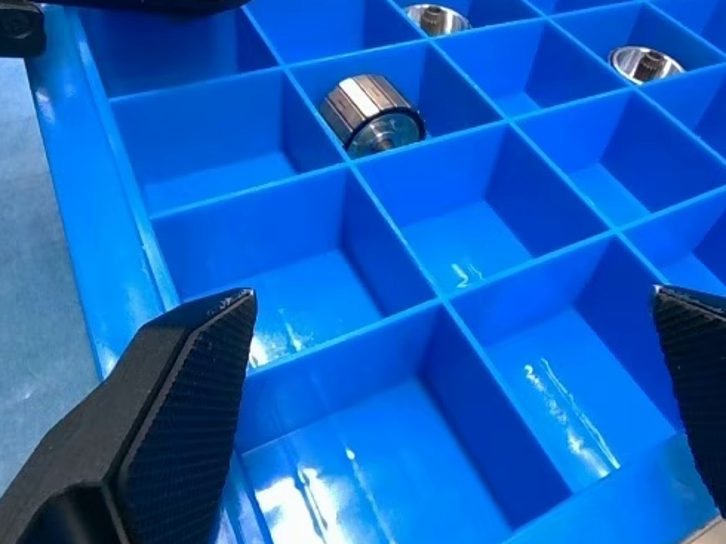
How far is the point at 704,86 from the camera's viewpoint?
0.682 feet

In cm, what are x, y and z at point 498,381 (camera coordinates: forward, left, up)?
(13.0, -3.0, -2.4)

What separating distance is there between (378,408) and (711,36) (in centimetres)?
22.6

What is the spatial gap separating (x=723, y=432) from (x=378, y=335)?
0.073m

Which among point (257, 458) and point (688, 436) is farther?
point (257, 458)

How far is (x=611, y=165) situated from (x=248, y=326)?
17.0cm

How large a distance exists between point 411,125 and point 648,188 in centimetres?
9.0

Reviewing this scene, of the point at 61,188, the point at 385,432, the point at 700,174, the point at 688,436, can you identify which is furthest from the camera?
the point at 700,174

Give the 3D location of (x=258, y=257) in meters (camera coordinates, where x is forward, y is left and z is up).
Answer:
(0.176, 0.031, 0.005)

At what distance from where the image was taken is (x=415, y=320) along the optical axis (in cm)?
13.9

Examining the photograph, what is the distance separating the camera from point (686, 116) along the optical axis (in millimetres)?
216

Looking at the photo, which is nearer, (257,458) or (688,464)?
(688,464)

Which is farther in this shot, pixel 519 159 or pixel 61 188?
pixel 519 159

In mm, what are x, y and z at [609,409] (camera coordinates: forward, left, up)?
(164, -69, -39)

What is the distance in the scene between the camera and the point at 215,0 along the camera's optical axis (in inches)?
6.78

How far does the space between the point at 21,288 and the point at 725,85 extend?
258 millimetres

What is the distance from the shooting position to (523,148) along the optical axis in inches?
7.17

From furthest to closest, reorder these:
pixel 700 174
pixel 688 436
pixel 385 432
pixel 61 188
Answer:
pixel 700 174
pixel 385 432
pixel 61 188
pixel 688 436

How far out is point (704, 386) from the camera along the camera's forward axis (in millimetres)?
86

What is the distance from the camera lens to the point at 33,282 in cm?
19.6

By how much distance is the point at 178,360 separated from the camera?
0.075m

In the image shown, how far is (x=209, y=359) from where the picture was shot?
8.3cm

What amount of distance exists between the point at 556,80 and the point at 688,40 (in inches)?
2.12
